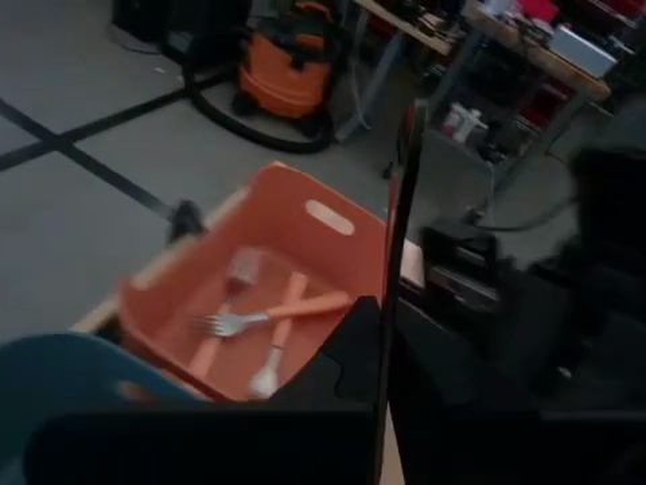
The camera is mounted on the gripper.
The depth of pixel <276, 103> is 243.2 cm.
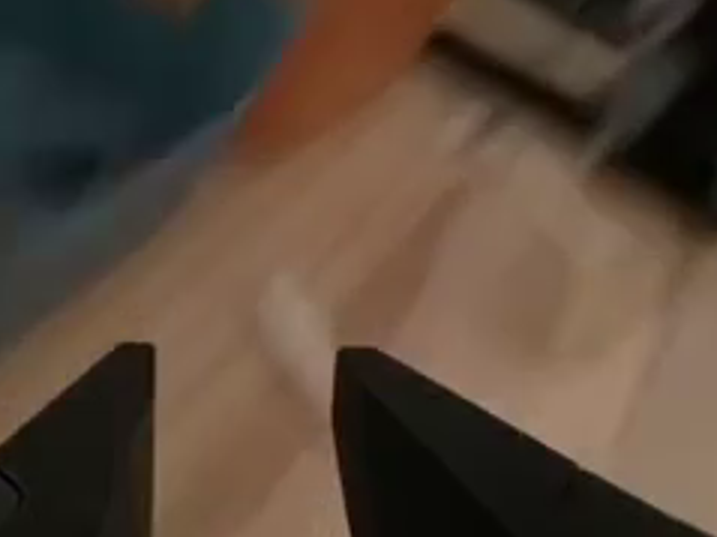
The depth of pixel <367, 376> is 9.8 cm.
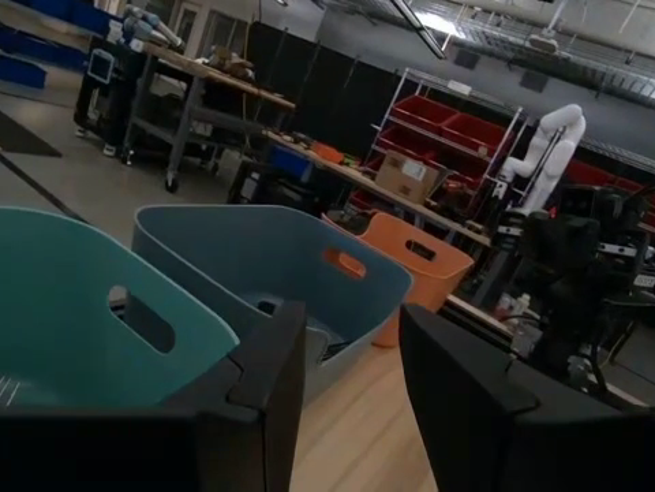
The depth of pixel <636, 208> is 59.1 cm.
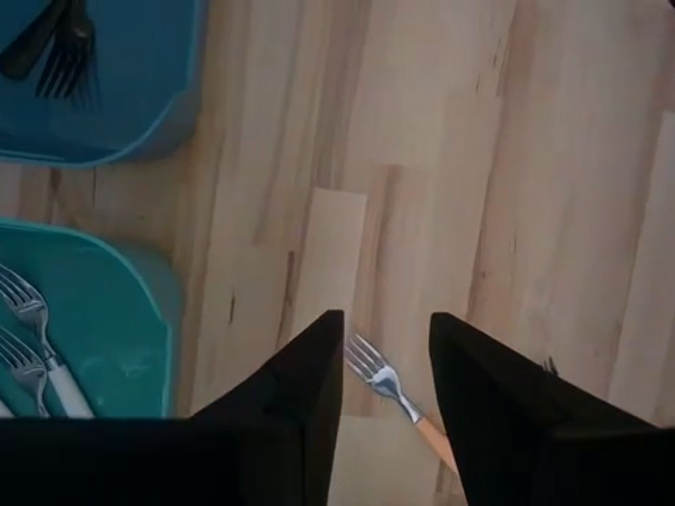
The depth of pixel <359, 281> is 35.4 cm.
